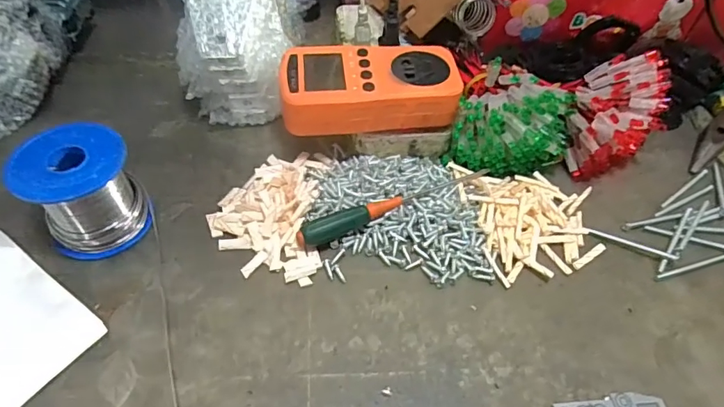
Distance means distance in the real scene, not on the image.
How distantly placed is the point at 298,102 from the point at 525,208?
0.175 meters

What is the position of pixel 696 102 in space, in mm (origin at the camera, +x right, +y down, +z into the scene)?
(310, -94, 432)

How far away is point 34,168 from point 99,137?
0.038 meters

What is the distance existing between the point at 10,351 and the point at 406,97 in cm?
27.7

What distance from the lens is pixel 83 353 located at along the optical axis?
261mm

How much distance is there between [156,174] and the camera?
0.347 m

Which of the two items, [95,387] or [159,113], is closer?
[95,387]

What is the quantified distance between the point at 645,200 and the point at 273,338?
0.953ft

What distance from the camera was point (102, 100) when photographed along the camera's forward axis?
394 mm

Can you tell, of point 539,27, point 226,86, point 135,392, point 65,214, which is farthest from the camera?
point 539,27

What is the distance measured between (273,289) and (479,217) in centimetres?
14.9

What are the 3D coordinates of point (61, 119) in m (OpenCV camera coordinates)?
(-0.243, -0.068, 0.377)

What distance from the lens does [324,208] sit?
1.076 ft

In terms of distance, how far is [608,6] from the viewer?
0.425 meters

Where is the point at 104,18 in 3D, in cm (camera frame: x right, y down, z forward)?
(-26.0, -18.7, 47.2)

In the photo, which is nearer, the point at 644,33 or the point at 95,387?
the point at 95,387

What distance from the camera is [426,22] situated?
406mm

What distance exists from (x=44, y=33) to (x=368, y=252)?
1.062 feet

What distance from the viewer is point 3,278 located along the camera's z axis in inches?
11.11

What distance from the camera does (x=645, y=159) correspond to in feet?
1.259

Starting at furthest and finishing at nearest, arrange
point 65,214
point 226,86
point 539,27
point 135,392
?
point 539,27 > point 226,86 > point 65,214 > point 135,392

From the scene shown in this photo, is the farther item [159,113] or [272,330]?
[159,113]

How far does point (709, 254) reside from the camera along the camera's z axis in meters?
0.323
